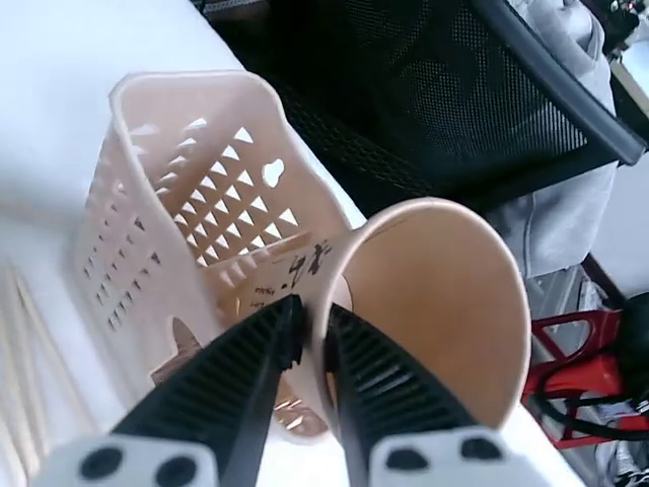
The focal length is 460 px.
Question: Say the depth of the spot at pixel (606, 192).
Answer: 561 millimetres

Question: Which has the larger depth value, the spot at pixel (220, 143) or the spot at pixel (516, 96)?
Answer: The spot at pixel (516, 96)

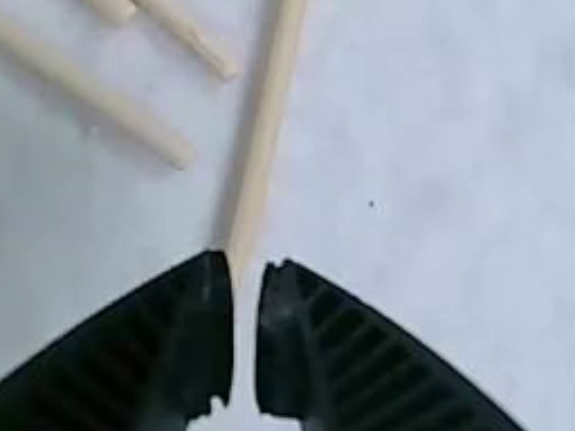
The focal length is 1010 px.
Question: Say the depth of the spot at pixel (320, 286).
Answer: 127 millimetres

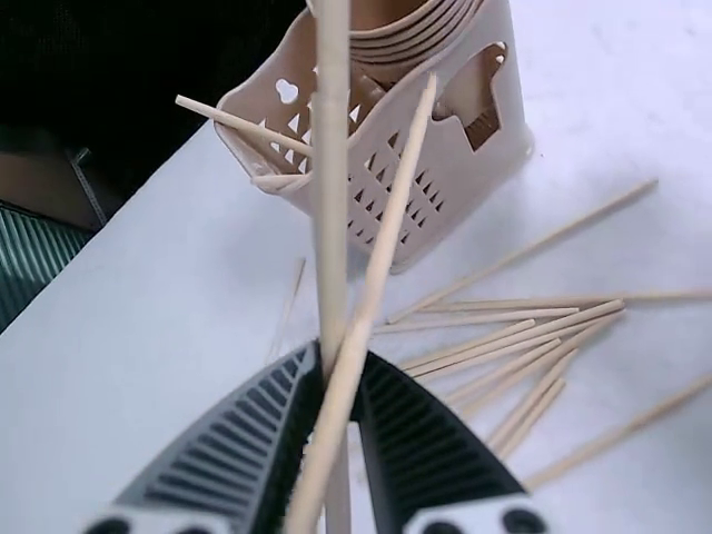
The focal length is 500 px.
Question: Say the depth of the spot at pixel (604, 47).
Answer: 348 millimetres

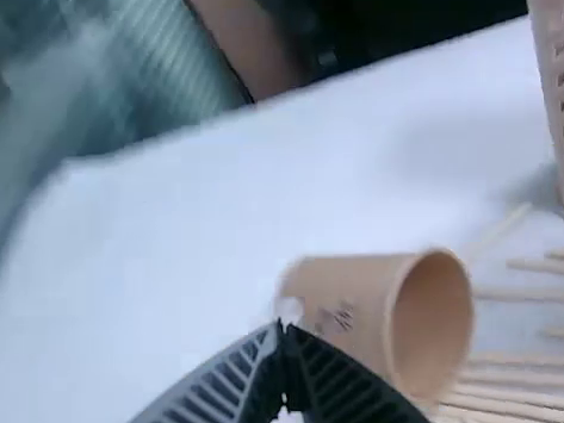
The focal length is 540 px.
Question: Say the depth of the spot at pixel (481, 132).
Answer: 388 millimetres

